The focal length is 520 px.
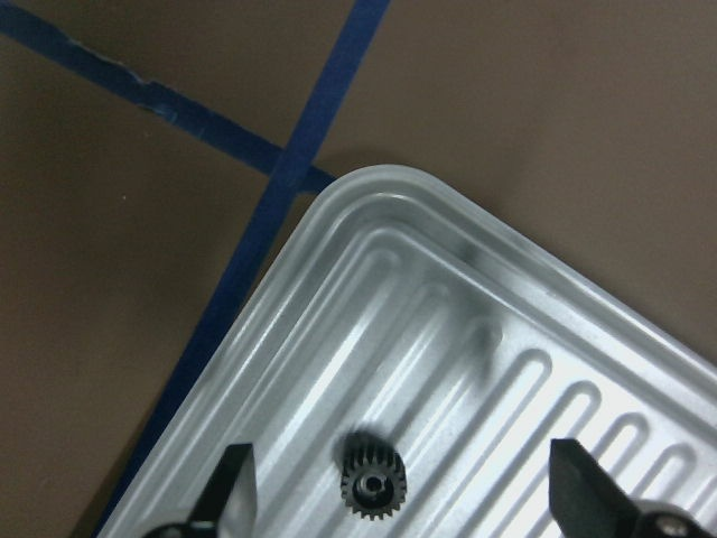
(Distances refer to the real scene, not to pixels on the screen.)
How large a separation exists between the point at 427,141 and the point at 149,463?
13.9cm

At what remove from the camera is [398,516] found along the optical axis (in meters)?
0.18

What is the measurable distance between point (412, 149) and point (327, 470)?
11.1cm

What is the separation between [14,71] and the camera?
165 mm

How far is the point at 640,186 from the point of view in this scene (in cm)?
16.9

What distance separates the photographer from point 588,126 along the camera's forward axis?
16.7cm

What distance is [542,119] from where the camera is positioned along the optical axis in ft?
0.55

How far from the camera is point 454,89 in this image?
165mm

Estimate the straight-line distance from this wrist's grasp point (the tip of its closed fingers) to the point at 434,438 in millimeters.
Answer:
21

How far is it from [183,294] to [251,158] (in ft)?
0.17

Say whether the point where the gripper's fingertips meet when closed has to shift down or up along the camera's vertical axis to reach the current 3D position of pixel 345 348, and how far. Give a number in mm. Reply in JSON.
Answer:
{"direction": "up", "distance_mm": 31}

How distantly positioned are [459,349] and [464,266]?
0.03 m

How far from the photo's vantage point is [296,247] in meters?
0.16

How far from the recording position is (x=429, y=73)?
165 mm

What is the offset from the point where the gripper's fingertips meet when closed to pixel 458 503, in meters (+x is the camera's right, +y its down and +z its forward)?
(0.022, 0.023, 0.019)

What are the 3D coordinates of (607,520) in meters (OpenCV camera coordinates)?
(0.054, 0.055, 0.112)

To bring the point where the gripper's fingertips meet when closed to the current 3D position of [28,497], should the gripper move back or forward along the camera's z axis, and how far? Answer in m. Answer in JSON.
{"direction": "forward", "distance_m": 0.021}

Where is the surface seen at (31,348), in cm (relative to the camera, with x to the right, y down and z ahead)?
(-11.1, 2.7, 17.6)

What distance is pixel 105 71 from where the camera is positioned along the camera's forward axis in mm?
165

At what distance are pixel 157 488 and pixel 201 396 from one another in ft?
0.12

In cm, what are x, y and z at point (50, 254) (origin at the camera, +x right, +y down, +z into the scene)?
(-10.2, -0.5, 17.2)
